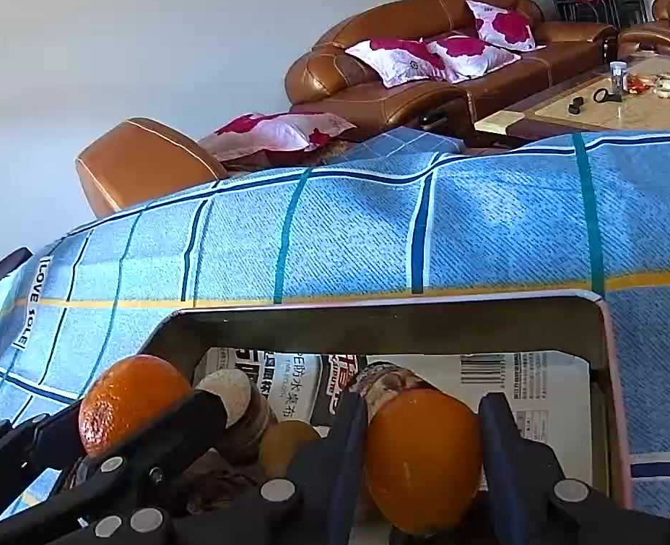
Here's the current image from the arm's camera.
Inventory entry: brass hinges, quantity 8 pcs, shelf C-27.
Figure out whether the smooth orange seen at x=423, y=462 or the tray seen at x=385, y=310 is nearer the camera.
smooth orange
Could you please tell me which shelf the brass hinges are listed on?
The brass hinges are listed on shelf C-27.
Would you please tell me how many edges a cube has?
A cube has 12 edges.
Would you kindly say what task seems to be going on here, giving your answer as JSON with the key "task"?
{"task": "picking up or placing a round orange object at an open box with a gripper"}
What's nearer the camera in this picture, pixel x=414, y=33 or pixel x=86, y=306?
pixel x=86, y=306
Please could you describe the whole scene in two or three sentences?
In the foreground, dark gripper fingers hold a round orange object above an open box containing printed paper and several items, with another orange fruit to the left. The box rests on a blue checked cloth. Behind it are a brown sofa with white and pink cushions and a low table with small items on it.
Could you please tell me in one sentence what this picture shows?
A dark gripper is holding a round orange object over an open rectangular box on a blue checked cloth, with a brown sofa in the background.
